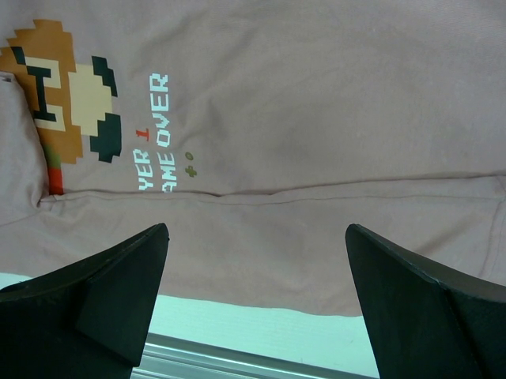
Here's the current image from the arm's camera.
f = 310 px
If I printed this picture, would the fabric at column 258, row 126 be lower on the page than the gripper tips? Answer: No.
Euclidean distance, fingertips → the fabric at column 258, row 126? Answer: The fingertips are 11.2 centimeters from the fabric at column 258, row 126.
